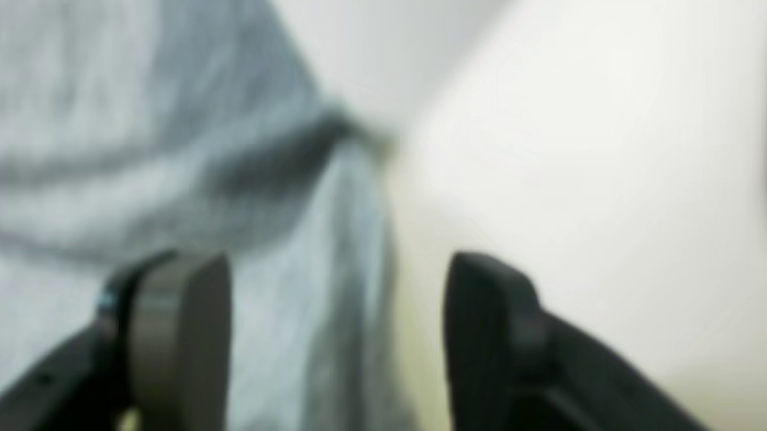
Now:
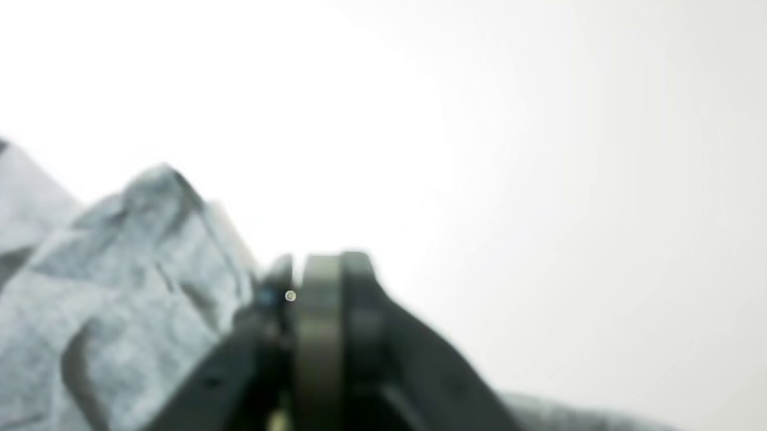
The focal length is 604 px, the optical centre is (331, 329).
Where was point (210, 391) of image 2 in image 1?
on the gripper
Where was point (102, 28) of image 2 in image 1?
out of view
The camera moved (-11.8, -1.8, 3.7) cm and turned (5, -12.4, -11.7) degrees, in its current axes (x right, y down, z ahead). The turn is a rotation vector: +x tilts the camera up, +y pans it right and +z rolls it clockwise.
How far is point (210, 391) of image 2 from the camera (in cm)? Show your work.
Same point in image 1: it moves with the camera, so can't triangulate
Depth ≈ 8.3 cm
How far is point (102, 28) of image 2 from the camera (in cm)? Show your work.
Same point in image 1: out of view, so can't triangulate
Depth ≈ 27.0 cm
